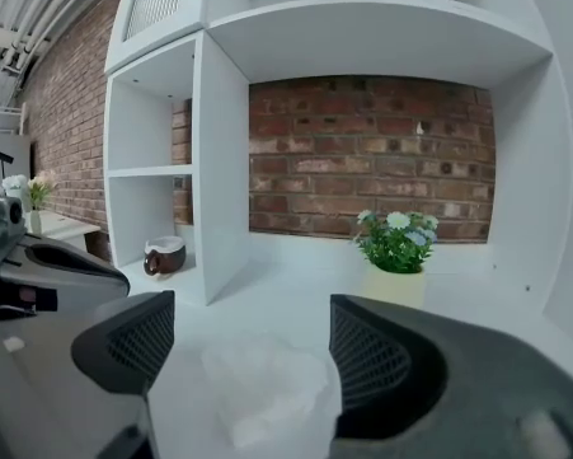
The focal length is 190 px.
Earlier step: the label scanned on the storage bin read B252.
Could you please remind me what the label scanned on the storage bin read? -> The label on the storage bin read B252.
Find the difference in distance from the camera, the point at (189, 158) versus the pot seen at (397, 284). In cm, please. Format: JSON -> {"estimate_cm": 25.3}
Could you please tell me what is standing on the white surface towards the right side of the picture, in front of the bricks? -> A potted flowering plant
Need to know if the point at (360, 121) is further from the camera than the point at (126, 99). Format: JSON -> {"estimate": true}
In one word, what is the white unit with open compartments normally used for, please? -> Storage
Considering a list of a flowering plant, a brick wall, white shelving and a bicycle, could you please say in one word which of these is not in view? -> Bicycle
